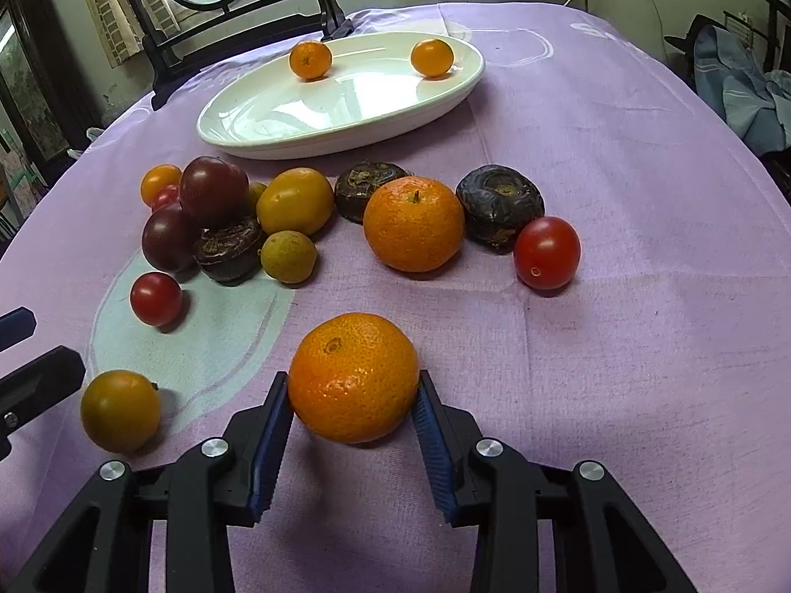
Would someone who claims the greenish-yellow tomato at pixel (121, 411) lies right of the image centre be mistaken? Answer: Yes
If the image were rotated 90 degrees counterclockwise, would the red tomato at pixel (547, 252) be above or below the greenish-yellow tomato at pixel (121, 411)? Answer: Above
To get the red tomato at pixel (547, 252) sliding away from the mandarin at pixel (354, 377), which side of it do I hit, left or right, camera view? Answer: Left
